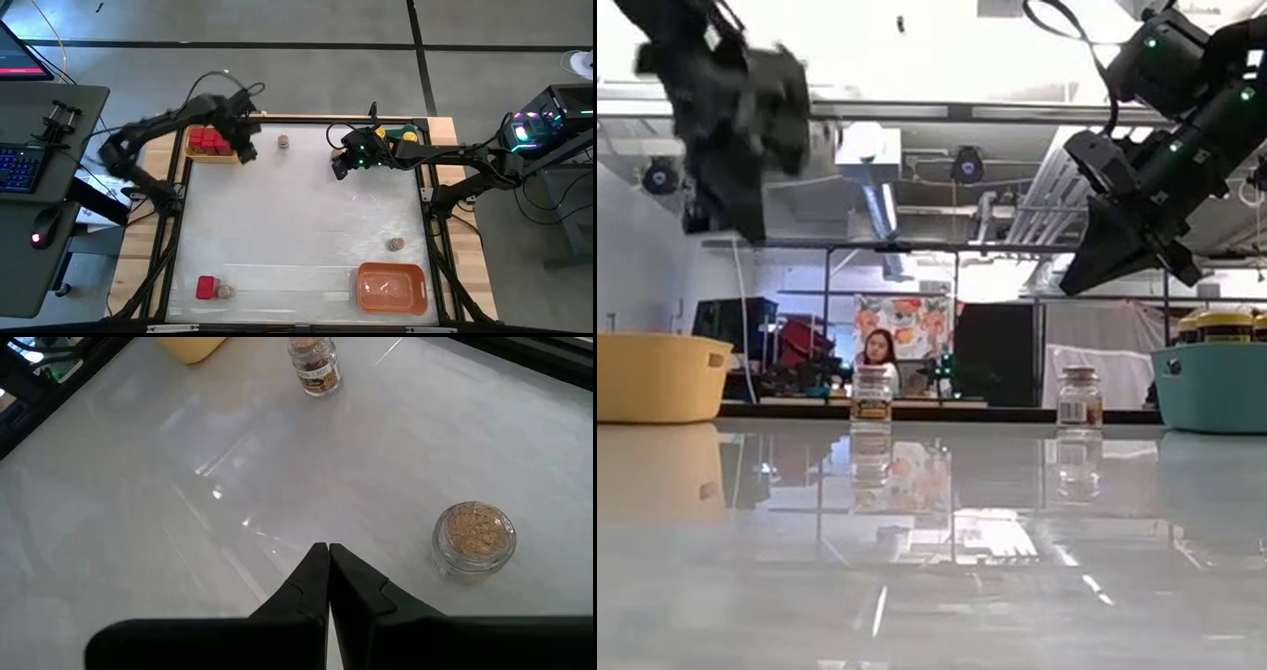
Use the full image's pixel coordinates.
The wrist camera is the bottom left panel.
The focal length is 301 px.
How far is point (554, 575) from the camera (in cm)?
18.5
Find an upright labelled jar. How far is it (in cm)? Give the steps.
Position in the image: (315, 363)
Edge pixels: (295, 368), (336, 361)
Apparent size = sqrt((336 - 295)^2 + (368 - 361)^2) = 42 px
Physical size ≈ 3.8 cm
Depth = focal length * physical size / apparent size = 301 * 3.8 / 42 = 27.2 cm
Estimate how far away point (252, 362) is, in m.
0.357
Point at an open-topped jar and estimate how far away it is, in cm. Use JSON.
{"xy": [474, 540], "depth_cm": 15.2}
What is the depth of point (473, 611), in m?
0.192
